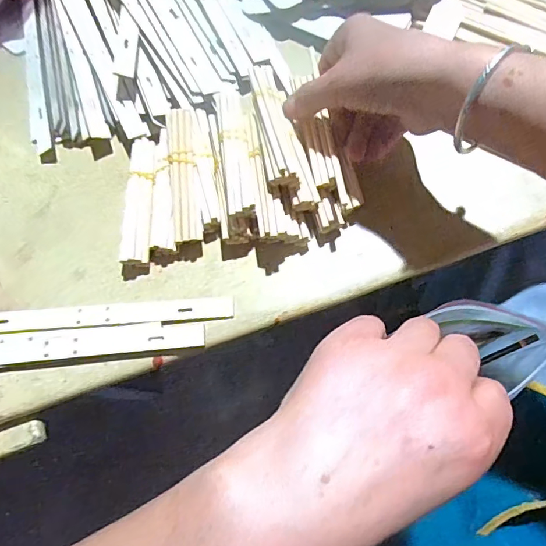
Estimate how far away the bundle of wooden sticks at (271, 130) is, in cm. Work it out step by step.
Edge pixels: (265, 66), (288, 194)
Real size ≈ 9.7 cm
Size in the image = sqrt((288 - 265)^2 + (194 - 66)^2) = 130 px
Focal length ≈ 450 px
Distance = focal length * real size / size in the image = 450 * 9.7 / 130 = 33.6 cm
